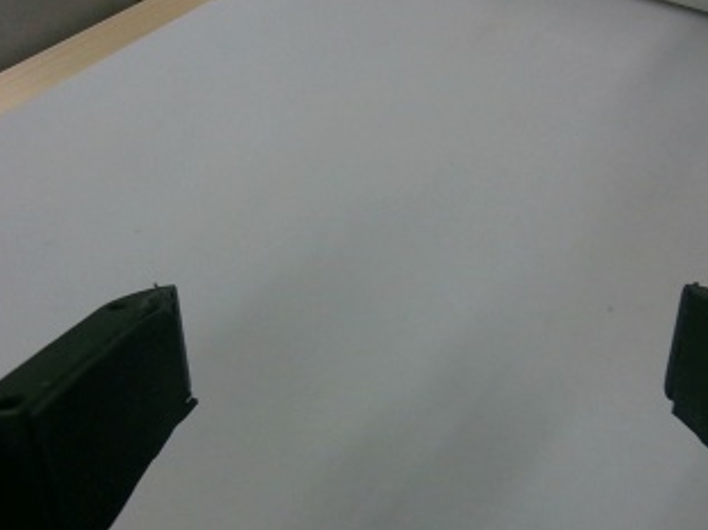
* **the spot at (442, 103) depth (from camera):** 28.1 cm
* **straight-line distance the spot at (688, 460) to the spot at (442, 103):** 21.1 cm
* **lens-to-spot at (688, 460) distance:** 15.9 cm
